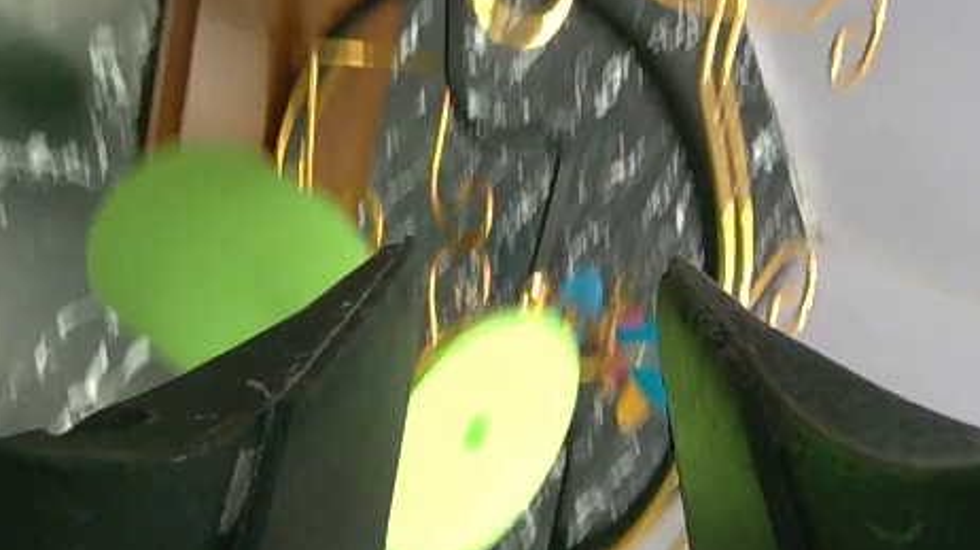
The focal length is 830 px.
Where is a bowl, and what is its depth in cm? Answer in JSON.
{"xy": [221, 260], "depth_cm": 26.6}
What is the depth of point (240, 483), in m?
0.065
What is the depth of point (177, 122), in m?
0.403
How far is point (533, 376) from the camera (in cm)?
23.6
